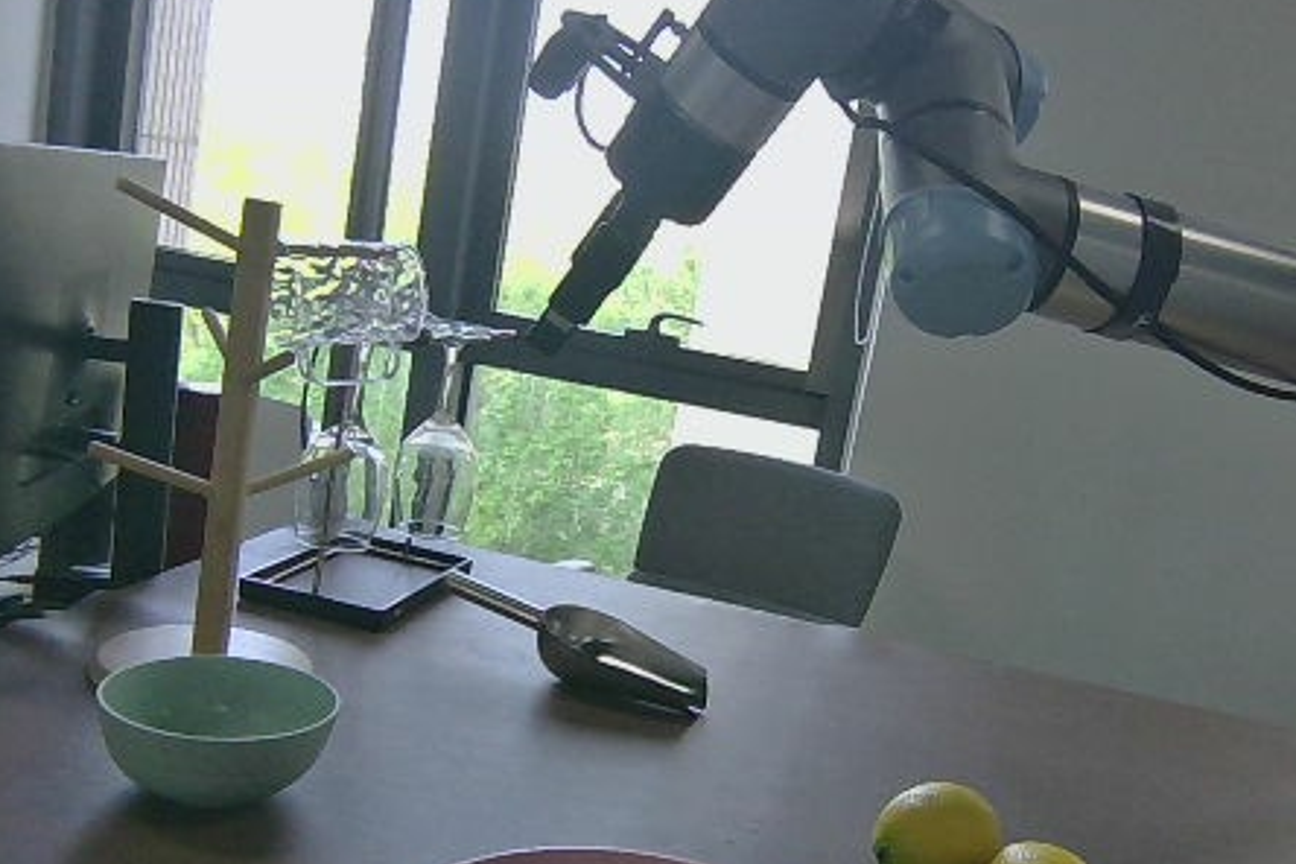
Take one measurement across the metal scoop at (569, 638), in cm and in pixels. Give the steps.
Real size ≈ 24.5 cm
Edges: (445, 576), (706, 707)
Size in pixels = sqrt((706 - 445)^2 + (707 - 576)^2) = 292 px
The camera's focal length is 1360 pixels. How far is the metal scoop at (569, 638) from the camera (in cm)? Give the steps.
Depth = focal length * real size / size in pixels = 1360 * 24.5 / 292 = 114.1 cm
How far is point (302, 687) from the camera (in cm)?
84.9
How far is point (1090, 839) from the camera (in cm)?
97.1
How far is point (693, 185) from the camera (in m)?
0.754
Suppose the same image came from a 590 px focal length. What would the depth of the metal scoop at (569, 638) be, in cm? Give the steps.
Depth = focal length * real size / size in pixels = 590 * 24.5 / 292 = 49.5 cm
